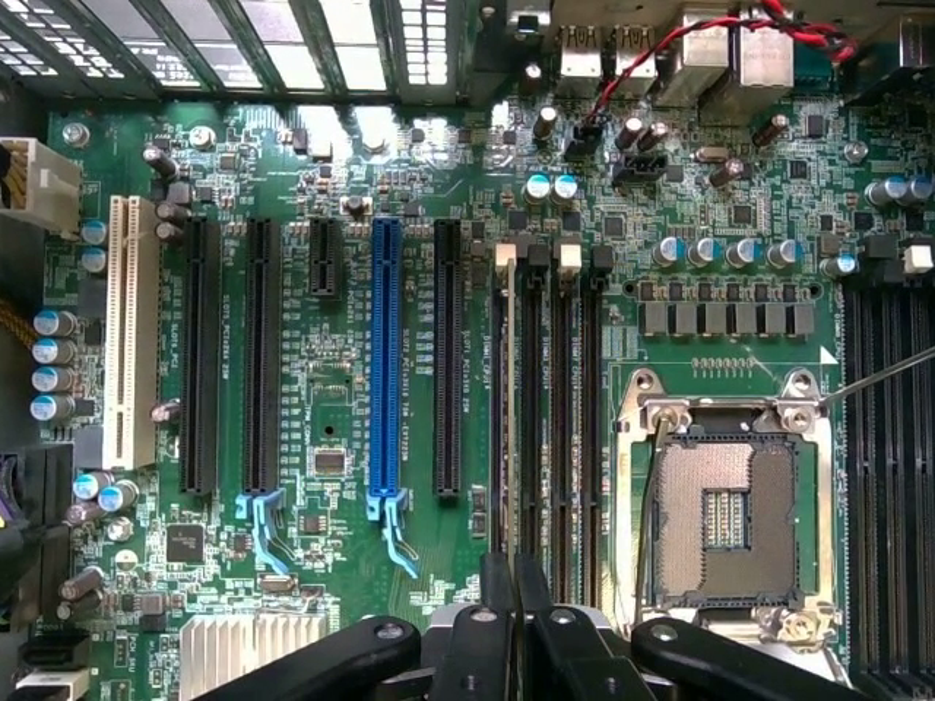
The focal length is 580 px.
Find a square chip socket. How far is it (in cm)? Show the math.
Position in the image: (726, 520)
Opposite edges: (724, 434), (726, 606)
Apparent size = √((726 - 724)² + (606 - 434)²) = 172 px
Actual size ≈ 5.9 cm
Depth = focal length × actual size / apparent size = 580 × 5.9 / 172 = 19.9 cm
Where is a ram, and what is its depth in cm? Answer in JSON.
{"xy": [506, 440], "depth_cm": 19.5}
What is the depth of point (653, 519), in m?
0.197
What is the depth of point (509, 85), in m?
0.202
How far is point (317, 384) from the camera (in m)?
0.196
